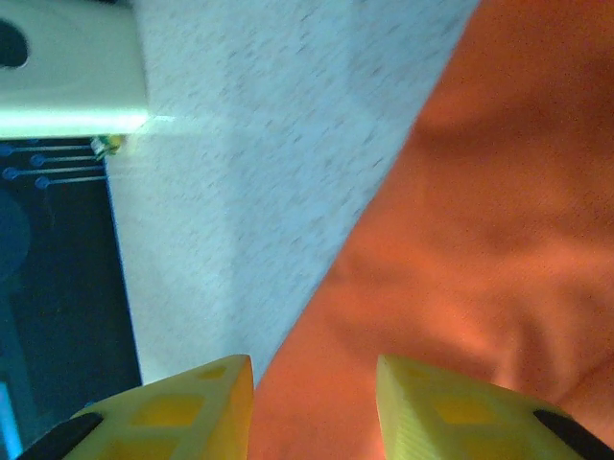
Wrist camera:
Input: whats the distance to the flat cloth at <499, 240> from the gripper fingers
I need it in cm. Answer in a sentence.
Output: The flat cloth at <499, 240> is located 8.2cm from the end effector's fingertips.
